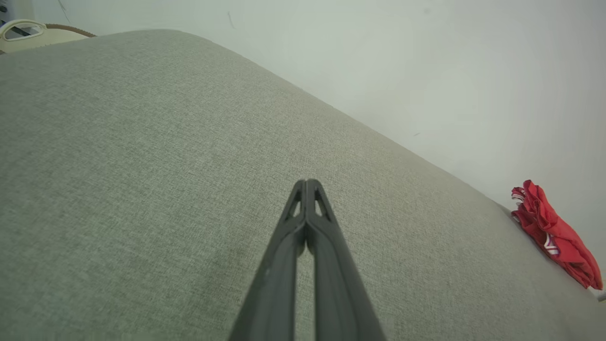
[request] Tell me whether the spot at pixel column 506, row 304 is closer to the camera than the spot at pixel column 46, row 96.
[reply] no
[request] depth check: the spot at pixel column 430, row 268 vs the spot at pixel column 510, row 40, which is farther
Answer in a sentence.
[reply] Of the two, the spot at pixel column 430, row 268 and the spot at pixel column 510, row 40, the farther is the spot at pixel column 510, row 40.
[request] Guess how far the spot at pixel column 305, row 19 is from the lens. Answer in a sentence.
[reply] The camera is separated from the spot at pixel column 305, row 19 by 51.1 cm.
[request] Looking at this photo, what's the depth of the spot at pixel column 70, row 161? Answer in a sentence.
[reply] The spot at pixel column 70, row 161 is at a depth of 15.3 cm.
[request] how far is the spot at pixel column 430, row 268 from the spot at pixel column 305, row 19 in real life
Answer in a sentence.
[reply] The 3D distance between the spot at pixel column 305, row 19 and the spot at pixel column 430, row 268 comes to 53.1 cm.
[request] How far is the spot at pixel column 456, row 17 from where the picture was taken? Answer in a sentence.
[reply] Measured from the camera, the spot at pixel column 456, row 17 is 47.1 cm away.
